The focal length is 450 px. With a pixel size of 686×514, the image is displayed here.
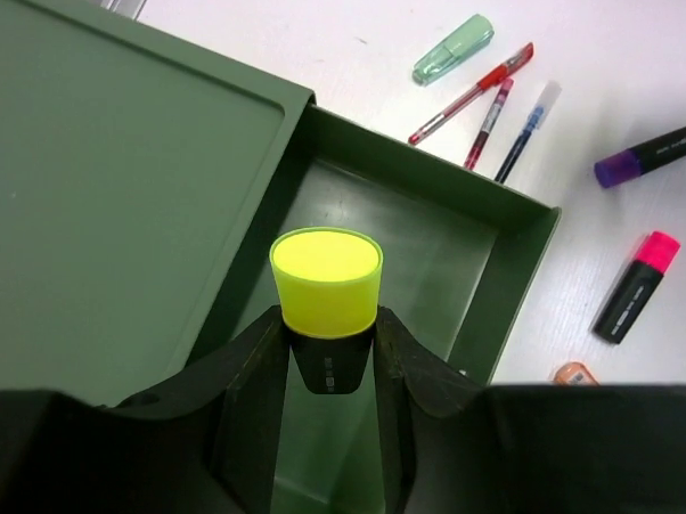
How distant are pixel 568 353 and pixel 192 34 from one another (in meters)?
0.46

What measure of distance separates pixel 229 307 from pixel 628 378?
0.35 m

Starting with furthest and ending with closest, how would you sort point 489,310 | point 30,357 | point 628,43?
point 628,43
point 489,310
point 30,357

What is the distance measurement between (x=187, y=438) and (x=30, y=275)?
166 mm

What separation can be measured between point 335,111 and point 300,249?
12.97 inches

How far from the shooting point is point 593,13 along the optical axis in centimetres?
42.7

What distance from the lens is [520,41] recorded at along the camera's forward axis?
42.5 cm

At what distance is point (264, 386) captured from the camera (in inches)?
4.48

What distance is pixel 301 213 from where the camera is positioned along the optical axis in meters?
0.26

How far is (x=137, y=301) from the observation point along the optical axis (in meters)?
0.18

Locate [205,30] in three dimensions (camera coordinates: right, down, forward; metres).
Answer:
(-0.134, -0.221, 0.436)

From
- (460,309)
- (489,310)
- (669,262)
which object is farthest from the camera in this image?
(669,262)

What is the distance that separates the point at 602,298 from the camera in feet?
1.28

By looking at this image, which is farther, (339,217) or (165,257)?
(339,217)

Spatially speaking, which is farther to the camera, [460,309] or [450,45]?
[450,45]

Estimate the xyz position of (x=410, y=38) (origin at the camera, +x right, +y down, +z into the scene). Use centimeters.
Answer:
(6.5, -21.0, 42.8)

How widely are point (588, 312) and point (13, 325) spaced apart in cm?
41.0

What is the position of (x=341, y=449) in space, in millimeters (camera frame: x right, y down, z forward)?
(-1, 104, 240)

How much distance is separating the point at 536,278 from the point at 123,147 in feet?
1.12

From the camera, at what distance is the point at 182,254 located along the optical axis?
185mm

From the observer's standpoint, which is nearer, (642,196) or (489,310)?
(489,310)

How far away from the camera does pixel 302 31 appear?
43.3cm

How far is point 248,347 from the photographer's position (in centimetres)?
10.6
